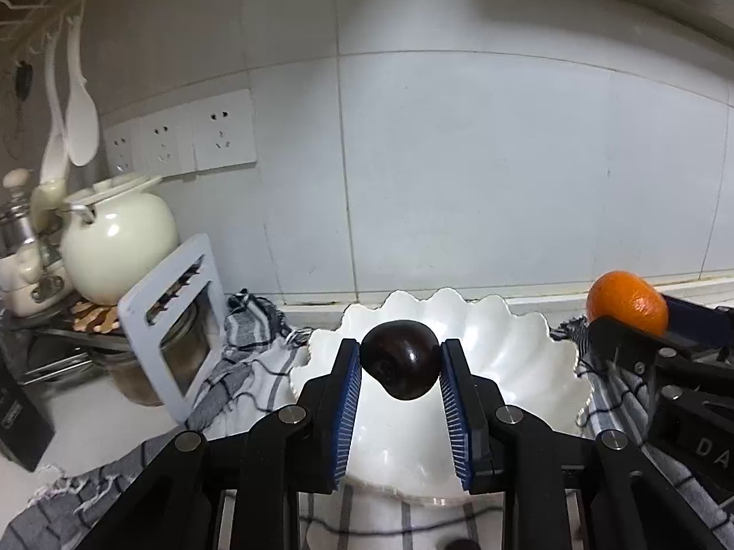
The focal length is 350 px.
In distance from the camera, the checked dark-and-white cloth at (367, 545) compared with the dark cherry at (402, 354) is farther.
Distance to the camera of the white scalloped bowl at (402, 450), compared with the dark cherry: farther.
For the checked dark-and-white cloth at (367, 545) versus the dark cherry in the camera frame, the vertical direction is down.
